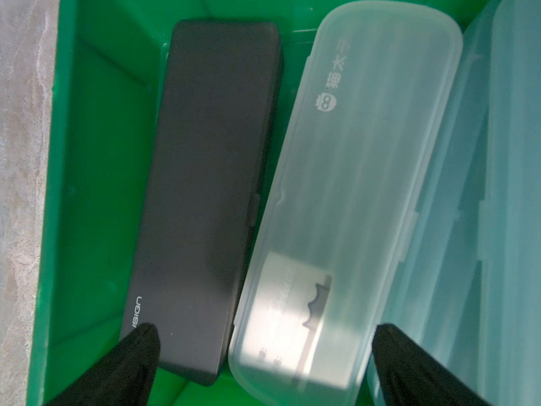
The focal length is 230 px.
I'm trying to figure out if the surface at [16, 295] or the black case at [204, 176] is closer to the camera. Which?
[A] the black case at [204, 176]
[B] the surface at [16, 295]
[A]
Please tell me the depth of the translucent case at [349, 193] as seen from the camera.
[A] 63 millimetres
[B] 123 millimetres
[B]
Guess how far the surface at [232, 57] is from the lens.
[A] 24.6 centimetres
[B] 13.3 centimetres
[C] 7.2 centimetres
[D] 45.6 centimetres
[B]
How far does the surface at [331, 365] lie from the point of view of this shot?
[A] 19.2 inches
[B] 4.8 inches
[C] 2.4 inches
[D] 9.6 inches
[B]
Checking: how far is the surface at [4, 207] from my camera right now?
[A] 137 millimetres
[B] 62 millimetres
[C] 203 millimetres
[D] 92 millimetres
[C]
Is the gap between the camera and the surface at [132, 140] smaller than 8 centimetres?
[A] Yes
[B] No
[B]
